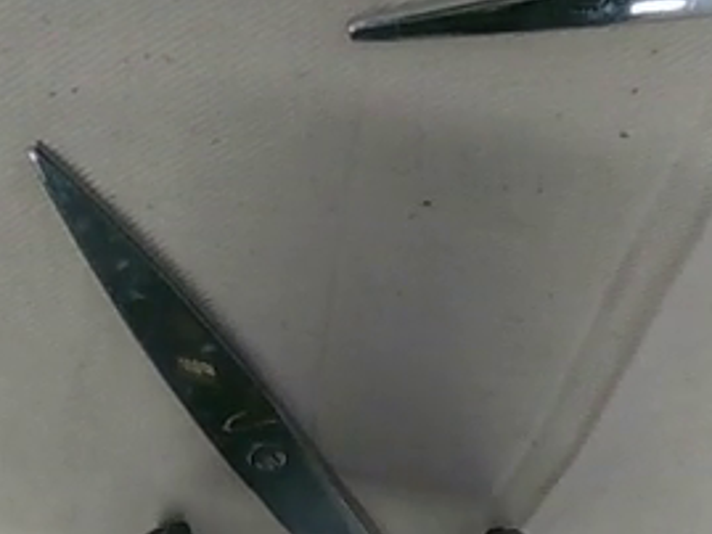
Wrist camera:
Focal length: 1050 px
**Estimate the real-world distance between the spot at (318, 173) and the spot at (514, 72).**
distance from the spot at (318, 173) to the spot at (514, 72) is roughly 2.2 cm

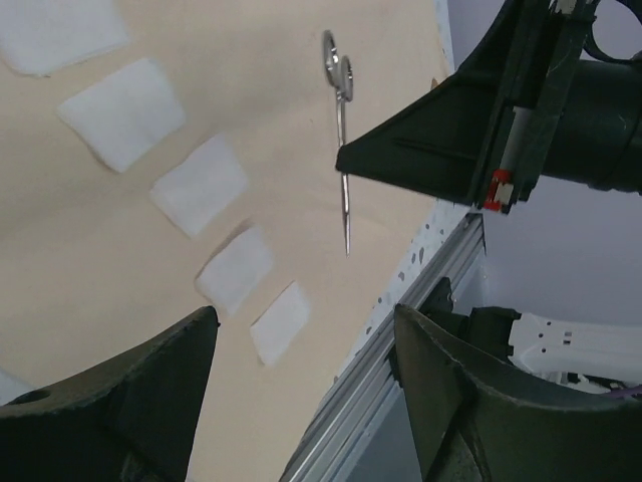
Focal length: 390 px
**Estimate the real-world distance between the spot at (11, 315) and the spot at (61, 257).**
distance from the spot at (11, 315) to the spot at (61, 257) is roughly 3.8 cm

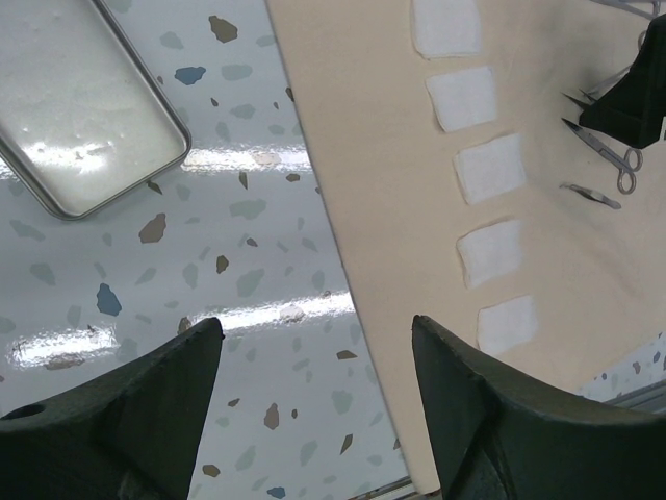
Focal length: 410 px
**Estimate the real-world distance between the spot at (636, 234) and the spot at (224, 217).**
distance from the spot at (636, 234) to the spot at (224, 217) is roughly 46.0 cm

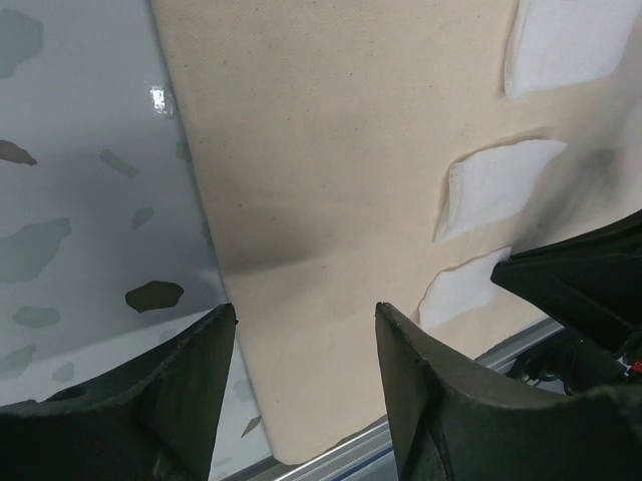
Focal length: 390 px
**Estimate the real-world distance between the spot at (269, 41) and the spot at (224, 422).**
distance from the spot at (269, 41) to the spot at (224, 422) is roughly 18.4 cm

